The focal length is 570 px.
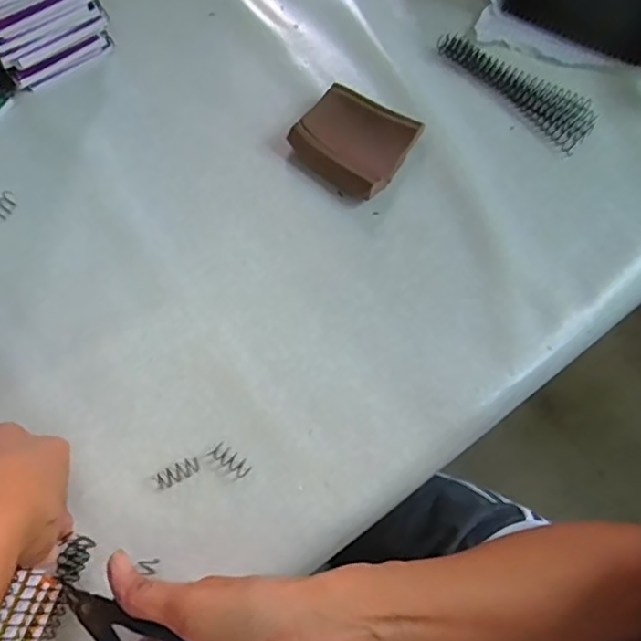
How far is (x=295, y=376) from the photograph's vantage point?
0.408 metres

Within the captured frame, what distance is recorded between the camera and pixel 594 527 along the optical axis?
35.3 centimetres

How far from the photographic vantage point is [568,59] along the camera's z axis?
0.535 m

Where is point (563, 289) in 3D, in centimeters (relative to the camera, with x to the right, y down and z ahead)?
(19.0, -2.4, 44.0)

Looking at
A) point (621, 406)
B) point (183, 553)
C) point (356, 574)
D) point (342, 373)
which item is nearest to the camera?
point (356, 574)

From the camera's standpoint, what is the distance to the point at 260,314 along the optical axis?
428 millimetres

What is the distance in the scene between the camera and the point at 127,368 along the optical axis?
1.338 ft

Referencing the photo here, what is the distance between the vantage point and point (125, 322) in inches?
16.50

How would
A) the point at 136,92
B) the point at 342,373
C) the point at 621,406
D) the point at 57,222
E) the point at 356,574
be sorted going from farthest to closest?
the point at 621,406
the point at 136,92
the point at 57,222
the point at 342,373
the point at 356,574

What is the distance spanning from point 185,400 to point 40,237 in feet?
0.586

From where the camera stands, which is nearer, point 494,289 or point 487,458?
point 494,289

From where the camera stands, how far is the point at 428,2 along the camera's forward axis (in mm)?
556

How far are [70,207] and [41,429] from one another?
0.178 m

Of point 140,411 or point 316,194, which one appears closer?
point 140,411

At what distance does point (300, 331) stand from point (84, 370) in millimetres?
156

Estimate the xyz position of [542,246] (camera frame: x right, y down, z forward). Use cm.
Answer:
(18.0, -6.0, 45.6)

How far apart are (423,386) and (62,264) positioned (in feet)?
0.943

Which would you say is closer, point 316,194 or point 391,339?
point 391,339

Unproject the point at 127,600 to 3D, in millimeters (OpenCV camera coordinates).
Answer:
(-103, 150, 307)

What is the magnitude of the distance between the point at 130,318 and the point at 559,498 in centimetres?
118.7

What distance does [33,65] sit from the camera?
48.1 centimetres

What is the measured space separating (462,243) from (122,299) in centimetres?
26.6

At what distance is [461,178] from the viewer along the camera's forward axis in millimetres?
486
